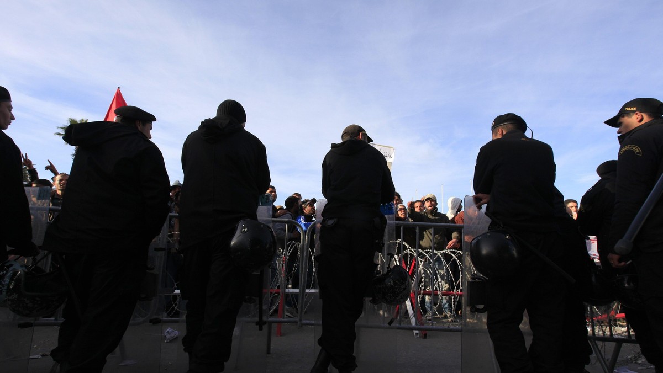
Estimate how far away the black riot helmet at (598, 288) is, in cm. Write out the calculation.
Opposite edges: (597, 265), (597, 306)
Actual span ≈ 33.5 cm
Span in the image = 306 - 265 = 41 px
Focal length ≈ 460 px
Distance = focal length × actual span / span in the image = 460 × 33.5 / 41 = 375.9 cm
